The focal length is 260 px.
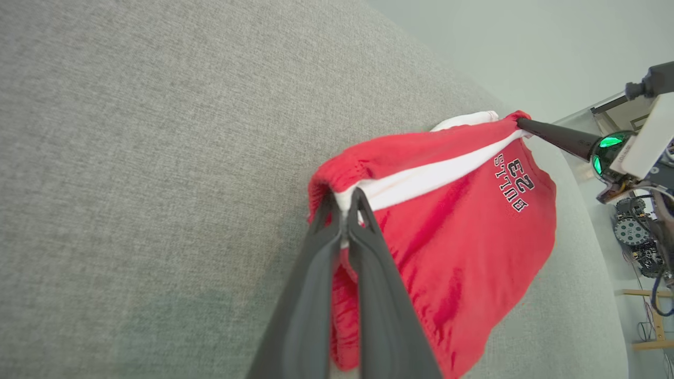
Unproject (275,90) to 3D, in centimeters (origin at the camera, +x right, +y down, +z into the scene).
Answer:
(-3.9, -5.8, 16.4)

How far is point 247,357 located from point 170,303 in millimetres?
42

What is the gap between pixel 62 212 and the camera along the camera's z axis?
0.096 meters

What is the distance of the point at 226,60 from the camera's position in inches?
6.04

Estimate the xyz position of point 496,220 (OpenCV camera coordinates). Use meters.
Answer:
(0.147, 0.037, 0.233)

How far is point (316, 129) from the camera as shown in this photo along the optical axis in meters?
0.171

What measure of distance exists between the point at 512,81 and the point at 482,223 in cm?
79.5

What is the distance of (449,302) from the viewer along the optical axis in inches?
6.78

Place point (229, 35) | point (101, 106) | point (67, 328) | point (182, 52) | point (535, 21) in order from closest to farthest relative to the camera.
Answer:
point (67, 328) → point (101, 106) → point (182, 52) → point (229, 35) → point (535, 21)

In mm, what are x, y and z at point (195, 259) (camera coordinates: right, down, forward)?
(-64, 36, 114)

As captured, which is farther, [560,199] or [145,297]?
[560,199]

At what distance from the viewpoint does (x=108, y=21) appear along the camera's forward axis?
126mm

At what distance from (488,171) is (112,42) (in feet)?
0.971

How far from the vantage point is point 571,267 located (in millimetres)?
326

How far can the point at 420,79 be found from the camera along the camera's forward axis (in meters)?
0.270

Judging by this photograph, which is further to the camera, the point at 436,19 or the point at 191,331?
the point at 436,19

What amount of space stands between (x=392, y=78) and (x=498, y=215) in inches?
6.39

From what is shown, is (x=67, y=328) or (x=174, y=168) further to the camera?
(x=174, y=168)

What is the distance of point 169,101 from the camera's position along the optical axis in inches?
5.07

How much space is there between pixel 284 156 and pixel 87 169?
0.089 metres

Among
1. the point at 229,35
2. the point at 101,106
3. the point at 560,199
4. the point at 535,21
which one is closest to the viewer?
the point at 101,106

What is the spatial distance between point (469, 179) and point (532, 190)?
0.343 feet

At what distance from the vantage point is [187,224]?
0.116 meters
